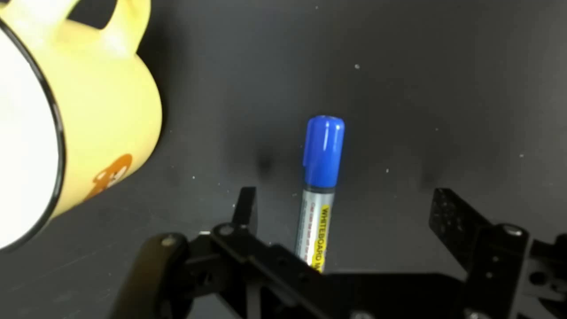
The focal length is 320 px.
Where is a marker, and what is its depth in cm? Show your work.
Position in the image: (325, 126)
Edges: (303, 191), (334, 195)
Apparent size = √((334 − 303)² + (195 − 191)²) = 31 px
Real size ≈ 1.7 cm
Distance from the camera = focal length × real size / apparent size = 320 × 1.7 / 31 = 17.5 cm
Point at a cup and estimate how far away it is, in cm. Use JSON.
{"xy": [81, 103], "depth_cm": 10.9}
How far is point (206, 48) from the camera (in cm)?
17.2
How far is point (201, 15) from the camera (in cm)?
16.8
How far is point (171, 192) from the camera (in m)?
0.194
